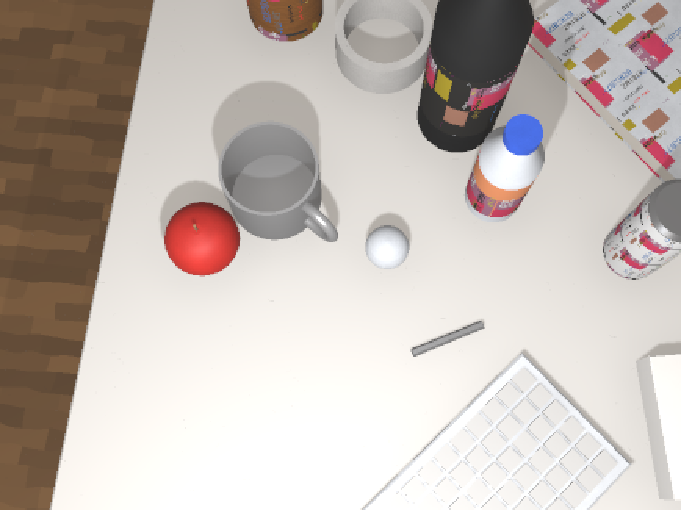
**Could you estimate how far point x=288, y=30 is from the camera in inches?**
32.0

**The book at x=659, y=68 and the ball at x=387, y=247: distance in inches?**
12.9

**Looking at this photo, is the mug at x=274, y=182 farther from the camera than point x=16, y=385?**
no

